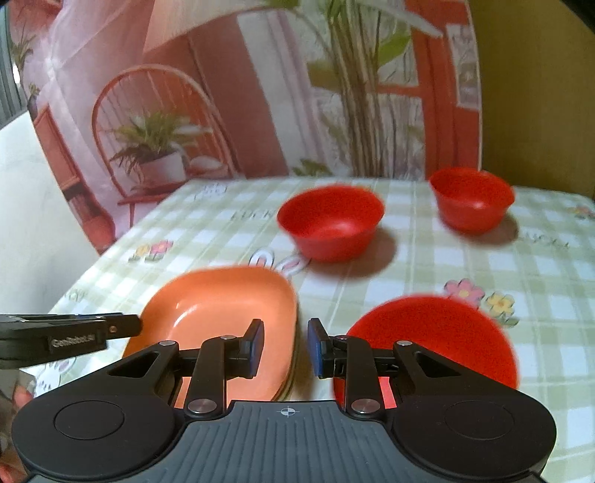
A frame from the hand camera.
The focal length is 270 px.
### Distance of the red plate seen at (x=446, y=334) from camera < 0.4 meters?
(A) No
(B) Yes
(B) Yes

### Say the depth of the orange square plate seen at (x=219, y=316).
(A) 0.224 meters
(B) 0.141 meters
(A) 0.224 meters

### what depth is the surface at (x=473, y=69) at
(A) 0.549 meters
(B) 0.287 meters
(B) 0.287 meters

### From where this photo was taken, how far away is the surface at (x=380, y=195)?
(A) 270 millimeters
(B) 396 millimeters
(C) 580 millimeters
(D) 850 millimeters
(B) 396 millimeters

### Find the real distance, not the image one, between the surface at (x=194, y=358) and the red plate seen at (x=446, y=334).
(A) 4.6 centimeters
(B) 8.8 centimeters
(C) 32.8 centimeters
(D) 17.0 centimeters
(D) 17.0 centimeters

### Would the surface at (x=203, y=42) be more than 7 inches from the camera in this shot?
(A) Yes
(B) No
(A) Yes

